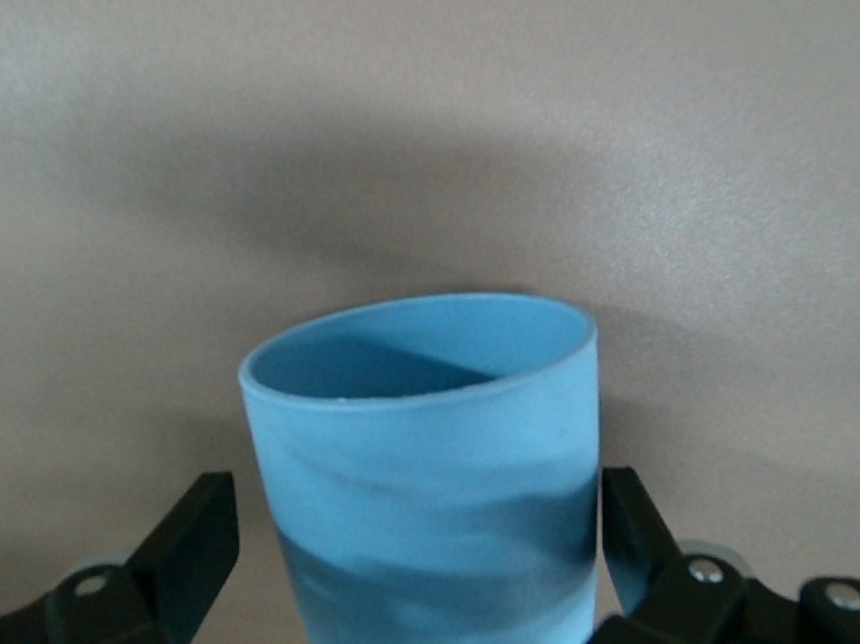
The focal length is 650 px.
In gripper terms, how much left/right and up/down until the tool tip points at the cup at (427, 427), in inches? Format: JSON Positive means right and up. -> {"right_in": 0.2, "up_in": 1.4}
